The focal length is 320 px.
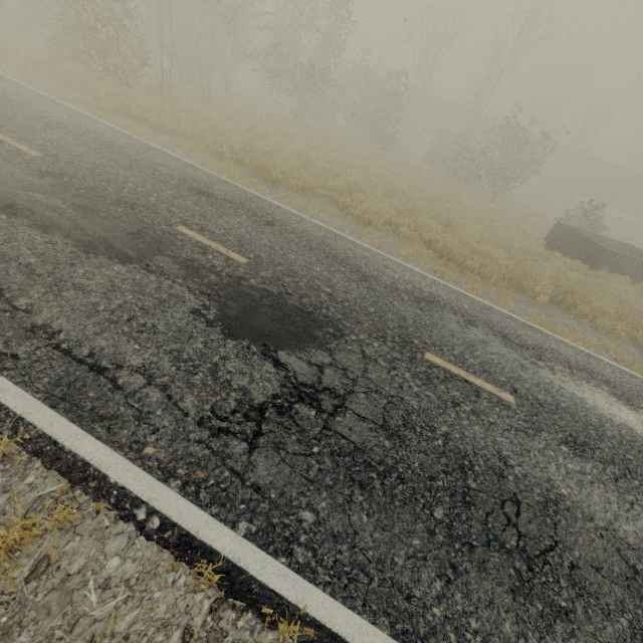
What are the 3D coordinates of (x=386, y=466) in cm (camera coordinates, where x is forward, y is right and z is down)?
(349, 70, 157)

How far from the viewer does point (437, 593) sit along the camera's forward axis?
8.99ft

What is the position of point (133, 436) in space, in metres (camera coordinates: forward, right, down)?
(2.99, -1.75, 1.07)

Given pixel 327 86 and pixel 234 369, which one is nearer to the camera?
pixel 234 369

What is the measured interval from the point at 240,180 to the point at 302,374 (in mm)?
7735

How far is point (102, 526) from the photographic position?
2.53 m

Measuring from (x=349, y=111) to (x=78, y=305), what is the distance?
27.4 m

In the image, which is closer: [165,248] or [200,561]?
[200,561]

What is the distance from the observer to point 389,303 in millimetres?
6211

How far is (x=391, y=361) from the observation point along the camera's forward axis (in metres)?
4.85

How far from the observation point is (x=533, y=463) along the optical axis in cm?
412

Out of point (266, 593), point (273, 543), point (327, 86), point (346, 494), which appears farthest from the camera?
point (327, 86)

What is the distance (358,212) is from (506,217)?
12.6 m

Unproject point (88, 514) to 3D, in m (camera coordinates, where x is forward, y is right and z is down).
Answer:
(2.55, -1.84, 1.53)

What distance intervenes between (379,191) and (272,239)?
303 inches

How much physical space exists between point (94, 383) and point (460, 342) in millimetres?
5544

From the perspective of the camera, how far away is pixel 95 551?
7.91 ft

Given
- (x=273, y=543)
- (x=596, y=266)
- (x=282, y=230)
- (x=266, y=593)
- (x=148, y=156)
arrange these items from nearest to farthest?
1. (x=266, y=593)
2. (x=273, y=543)
3. (x=282, y=230)
4. (x=148, y=156)
5. (x=596, y=266)

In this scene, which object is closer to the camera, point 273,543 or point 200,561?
point 200,561

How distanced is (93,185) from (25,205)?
4.69 ft

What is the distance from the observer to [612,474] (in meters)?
4.40

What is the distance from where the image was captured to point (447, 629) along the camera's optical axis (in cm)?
258

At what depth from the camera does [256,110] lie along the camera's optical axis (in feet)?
66.7
